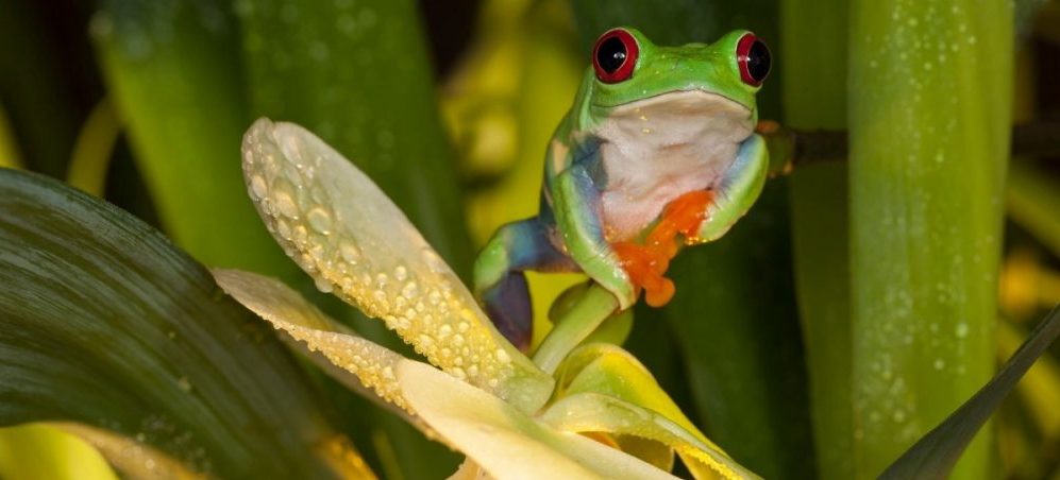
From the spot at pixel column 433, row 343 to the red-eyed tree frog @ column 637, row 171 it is 4.1 centimetres.
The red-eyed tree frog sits 20.5 centimetres from the camera.
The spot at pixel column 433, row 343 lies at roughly 17.4 centimetres from the camera.
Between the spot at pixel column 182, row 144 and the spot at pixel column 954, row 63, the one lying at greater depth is the spot at pixel column 182, row 144.
